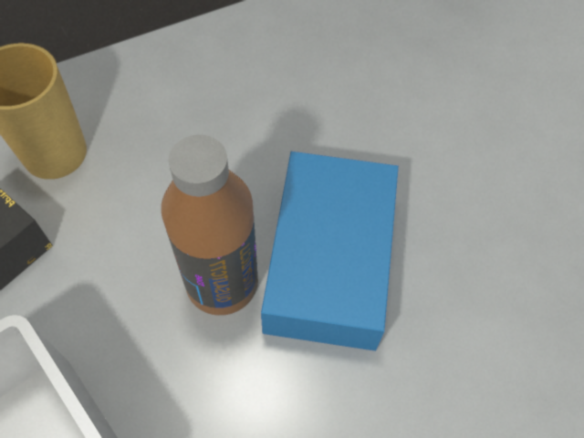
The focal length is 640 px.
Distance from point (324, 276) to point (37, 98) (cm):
22.5 cm
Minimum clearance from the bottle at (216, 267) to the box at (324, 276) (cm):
0.9 cm
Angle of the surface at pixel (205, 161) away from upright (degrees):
90 deg
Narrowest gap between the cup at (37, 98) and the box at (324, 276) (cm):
16.4 cm
